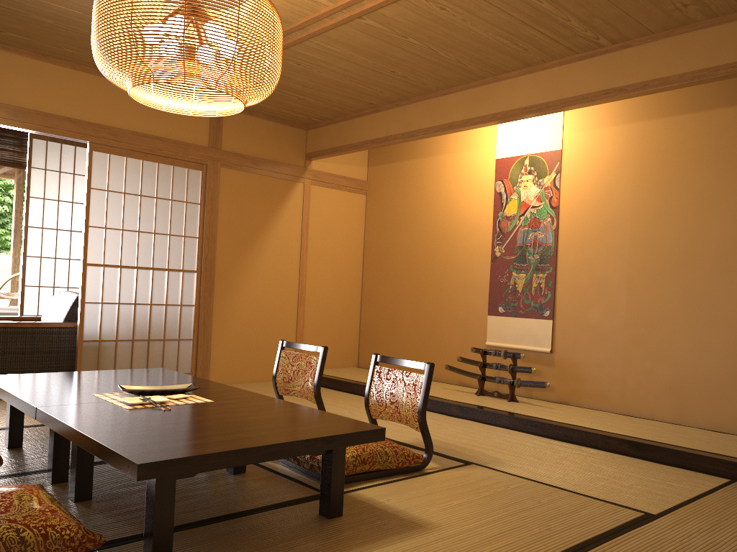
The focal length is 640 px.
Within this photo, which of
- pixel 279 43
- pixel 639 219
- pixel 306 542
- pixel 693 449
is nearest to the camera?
pixel 306 542

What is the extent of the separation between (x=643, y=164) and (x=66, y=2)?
395cm

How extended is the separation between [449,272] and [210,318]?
2.20m

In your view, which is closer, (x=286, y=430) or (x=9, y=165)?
(x=286, y=430)

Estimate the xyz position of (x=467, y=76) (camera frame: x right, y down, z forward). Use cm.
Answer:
(72, -155, 465)

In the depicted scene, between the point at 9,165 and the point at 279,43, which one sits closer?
the point at 279,43

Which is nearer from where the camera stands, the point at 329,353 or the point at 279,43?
the point at 279,43

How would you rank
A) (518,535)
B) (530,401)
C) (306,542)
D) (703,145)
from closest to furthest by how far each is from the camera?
(306,542) → (518,535) → (703,145) → (530,401)

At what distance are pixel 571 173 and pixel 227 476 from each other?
356 centimetres

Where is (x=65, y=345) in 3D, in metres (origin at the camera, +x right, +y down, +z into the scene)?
(-2.44, 0.46, 5.14)

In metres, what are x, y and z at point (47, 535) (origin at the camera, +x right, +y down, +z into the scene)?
(-0.95, 0.73, 1.88)

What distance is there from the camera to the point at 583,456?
369 centimetres

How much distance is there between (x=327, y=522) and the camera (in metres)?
2.42

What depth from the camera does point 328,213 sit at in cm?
648

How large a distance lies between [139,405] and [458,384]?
3.59 m

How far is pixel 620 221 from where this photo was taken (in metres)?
4.74

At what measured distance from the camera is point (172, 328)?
337 inches

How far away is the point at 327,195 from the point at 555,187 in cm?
235

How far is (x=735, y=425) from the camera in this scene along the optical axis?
4.12 m

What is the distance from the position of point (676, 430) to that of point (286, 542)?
2.98 m

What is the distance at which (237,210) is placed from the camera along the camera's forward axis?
5771mm

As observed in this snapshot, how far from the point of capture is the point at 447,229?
5972 mm

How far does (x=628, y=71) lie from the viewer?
3.88 m
